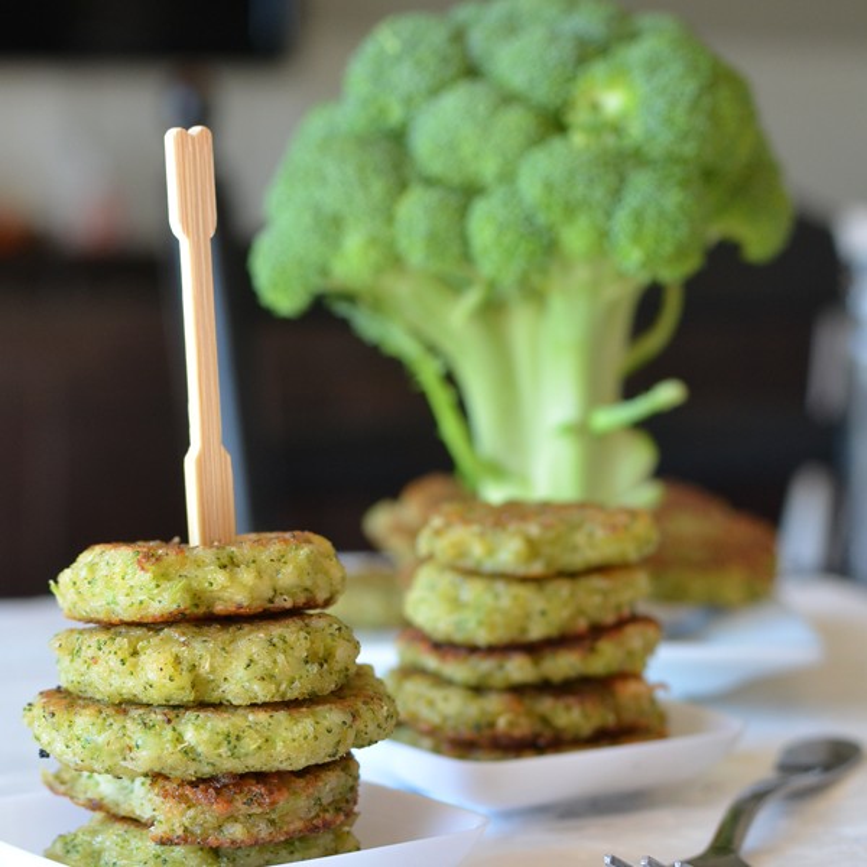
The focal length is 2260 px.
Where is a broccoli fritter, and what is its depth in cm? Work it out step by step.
Location: (210, 731)
Edges: (36, 740), (395, 723)
Span in the image = √((395 - 36)² + (740 - 723)²) = 359 px
Actual span ≈ 5.5 cm
Depth = focal length × actual span / span in the image = 2260 × 5.5 / 359 = 34.6 cm
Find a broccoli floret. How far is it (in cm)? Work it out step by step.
Location: (473, 135)
Edges: (408, 148), (546, 122)
Span in the image = √((546 - 408)² + (148 - 122)²) = 140 px
Actual span ≈ 3.2 cm
Depth = focal length × actual span / span in the image = 2260 × 3.2 / 140 = 51.7 cm
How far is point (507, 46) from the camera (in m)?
0.530
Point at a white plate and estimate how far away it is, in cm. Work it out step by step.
Location: (561, 769)
Edges: (364, 778), (729, 749)
Span in the image = √((729 - 364)² + (778 - 749)²) = 366 px
Actual span ≈ 6.5 cm
Depth = focal length × actual span / span in the image = 2260 × 6.5 / 366 = 40.1 cm
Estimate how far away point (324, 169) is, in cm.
52.8
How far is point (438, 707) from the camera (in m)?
0.413
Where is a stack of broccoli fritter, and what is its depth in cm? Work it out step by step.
Location: (207, 704)
Edges: (175, 863), (244, 536)
Span in the image = √((244 - 175)² + (863 - 536)²) = 334 px
Actual span ≈ 5.2 cm
Depth = focal length × actual span / span in the image = 2260 × 5.2 / 334 = 35.2 cm
